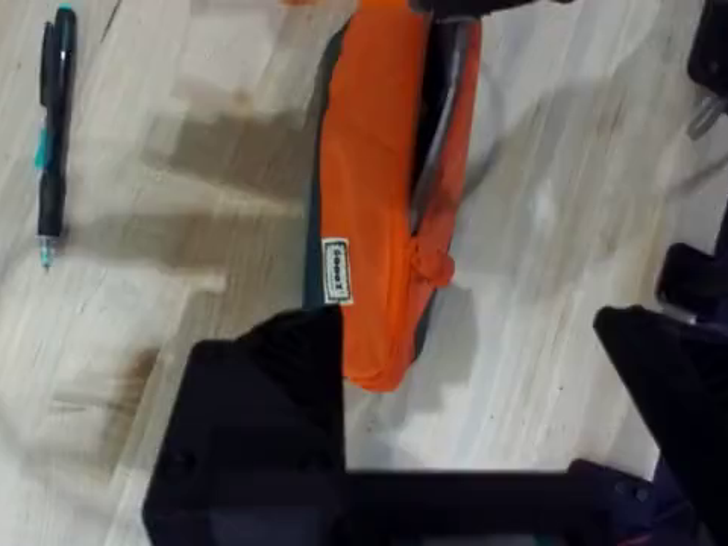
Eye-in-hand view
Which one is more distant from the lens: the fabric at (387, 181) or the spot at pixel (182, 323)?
The spot at pixel (182, 323) sits farther back.
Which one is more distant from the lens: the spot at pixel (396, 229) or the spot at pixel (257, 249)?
The spot at pixel (257, 249) sits farther back.
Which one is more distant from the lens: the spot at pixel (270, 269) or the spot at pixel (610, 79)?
The spot at pixel (610, 79) sits farther back.
